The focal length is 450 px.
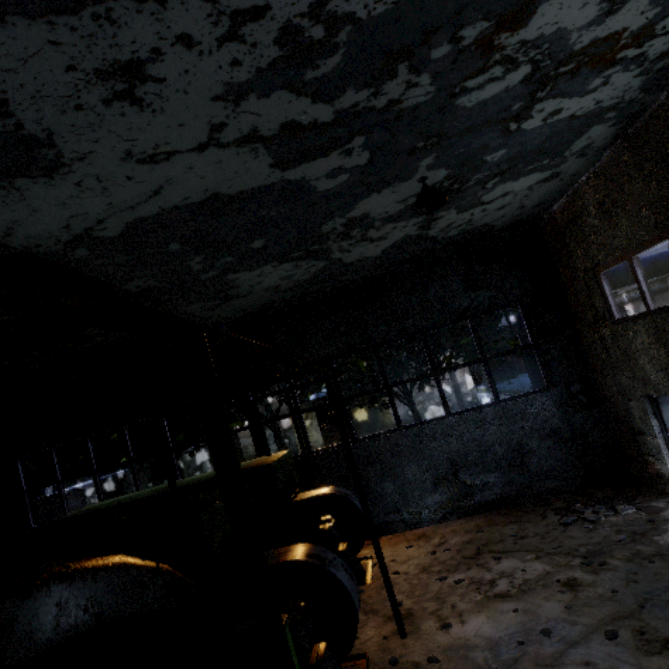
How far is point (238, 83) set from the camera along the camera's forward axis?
13.5ft

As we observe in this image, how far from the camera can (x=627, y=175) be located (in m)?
8.64

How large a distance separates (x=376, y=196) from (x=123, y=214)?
3947mm

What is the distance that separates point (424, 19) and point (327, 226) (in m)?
4.13

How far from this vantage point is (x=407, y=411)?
34501mm

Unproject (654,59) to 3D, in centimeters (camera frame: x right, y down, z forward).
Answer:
(395, -340, 625)

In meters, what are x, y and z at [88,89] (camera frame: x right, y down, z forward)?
(-2.00, -1.97, 3.60)

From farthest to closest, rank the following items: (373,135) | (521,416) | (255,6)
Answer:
(521,416)
(373,135)
(255,6)

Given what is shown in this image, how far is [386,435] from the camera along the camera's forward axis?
12325 millimetres

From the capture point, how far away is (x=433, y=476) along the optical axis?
1209 centimetres

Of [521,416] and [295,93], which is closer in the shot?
[295,93]

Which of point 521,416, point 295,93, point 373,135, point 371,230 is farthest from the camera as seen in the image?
point 521,416

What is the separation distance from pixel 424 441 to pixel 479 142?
25.5 ft

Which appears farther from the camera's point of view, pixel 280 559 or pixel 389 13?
pixel 280 559

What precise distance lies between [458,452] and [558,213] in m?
6.38

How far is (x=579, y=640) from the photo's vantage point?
6.05m

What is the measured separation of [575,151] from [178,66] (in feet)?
23.9

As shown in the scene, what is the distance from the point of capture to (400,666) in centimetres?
633

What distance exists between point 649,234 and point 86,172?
892 cm

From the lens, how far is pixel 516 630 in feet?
21.6

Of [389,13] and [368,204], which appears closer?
[389,13]

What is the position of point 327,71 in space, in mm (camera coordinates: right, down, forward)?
(-89, -2438, 4372)

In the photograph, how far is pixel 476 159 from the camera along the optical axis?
7445 millimetres
